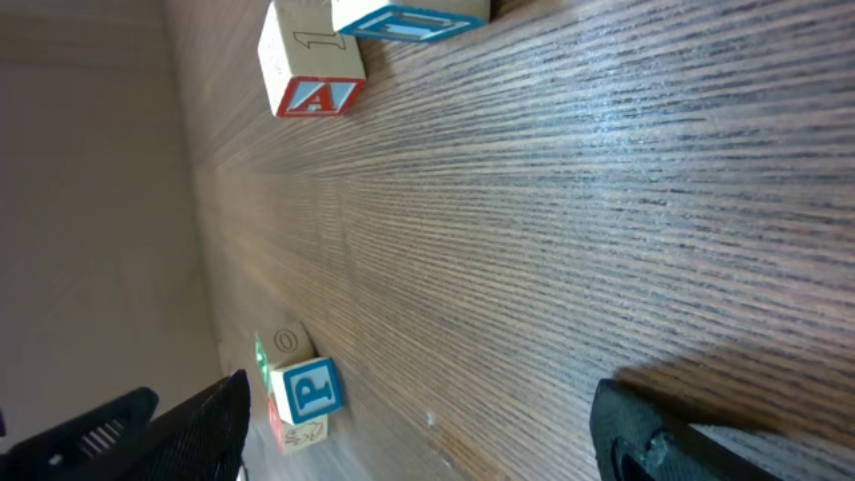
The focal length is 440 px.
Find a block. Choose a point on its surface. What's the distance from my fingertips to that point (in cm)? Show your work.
Where the fingertips would meet: pixel (422, 398), depth ≈ 9.5 cm
Block: pixel (313, 71), depth ≈ 15.0 cm
Ahead = object depth - fingertip depth = 15.0 - 9.5 = 5.5 cm
Right of the fingertips ≈ -3.8 cm
Down from the fingertips ≈ -9.3 cm
Total distance = √(ahead² + right² + down²) = √(5.5² + (-3.8)² + (-9.3)²) = 11.5 cm
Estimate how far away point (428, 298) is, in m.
0.15
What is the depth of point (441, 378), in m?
0.15
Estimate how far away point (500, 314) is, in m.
0.12
